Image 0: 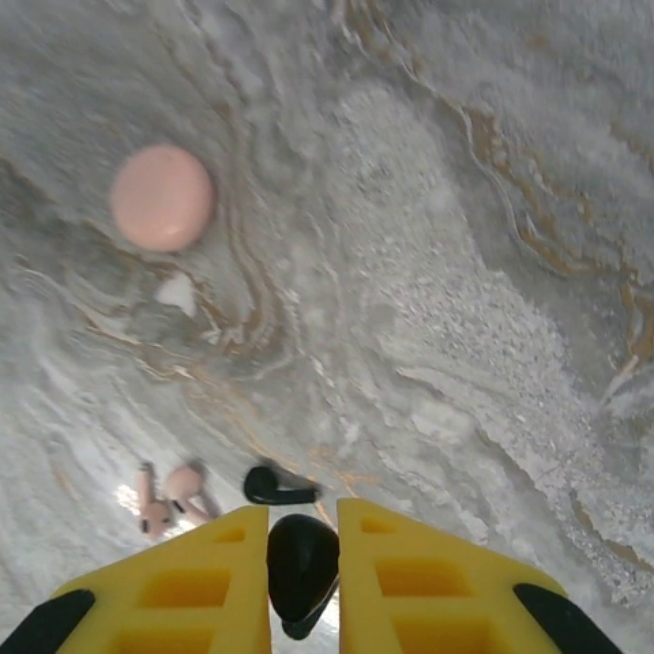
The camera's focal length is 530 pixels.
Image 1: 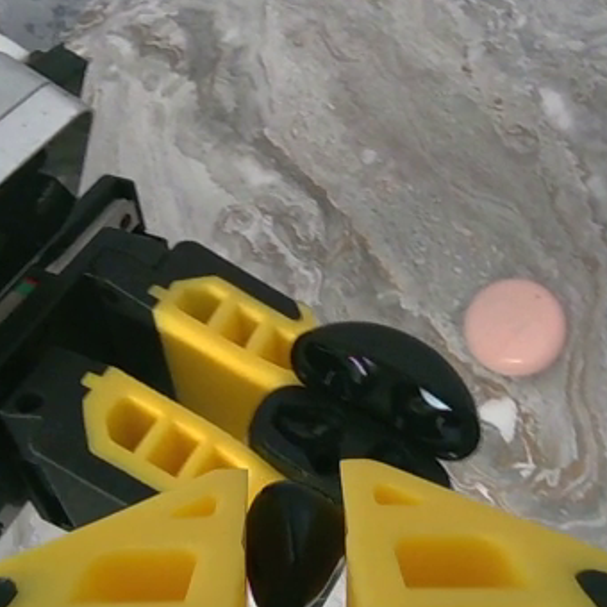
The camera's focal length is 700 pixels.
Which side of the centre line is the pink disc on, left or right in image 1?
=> Right.
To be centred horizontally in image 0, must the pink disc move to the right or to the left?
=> Right.
